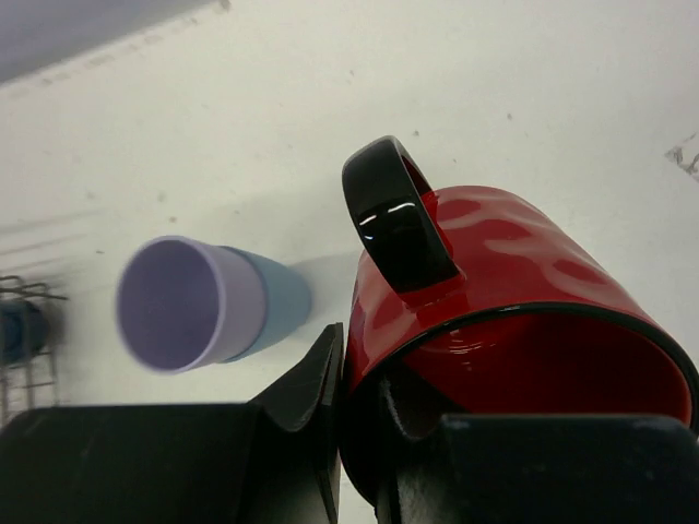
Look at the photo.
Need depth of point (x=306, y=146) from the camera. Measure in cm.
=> Along the camera's viewing axis, point (x=306, y=146) is 39.7 centimeters out.
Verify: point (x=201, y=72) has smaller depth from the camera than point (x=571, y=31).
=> No.
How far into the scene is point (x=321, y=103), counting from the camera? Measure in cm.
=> Point (x=321, y=103) sits 39.6 centimeters from the camera.
